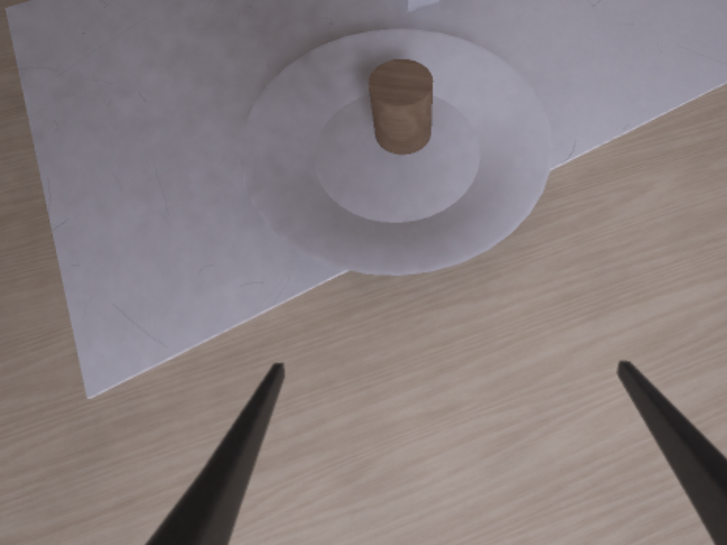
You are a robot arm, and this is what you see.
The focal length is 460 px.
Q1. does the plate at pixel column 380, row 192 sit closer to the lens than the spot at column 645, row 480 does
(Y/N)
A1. N.

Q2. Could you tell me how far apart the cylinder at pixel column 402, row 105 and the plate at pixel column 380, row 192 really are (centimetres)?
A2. 4.8 cm.

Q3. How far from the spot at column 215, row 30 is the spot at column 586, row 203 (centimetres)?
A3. 27.3 cm.

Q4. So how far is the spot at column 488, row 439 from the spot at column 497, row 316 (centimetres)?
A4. 5.6 cm.

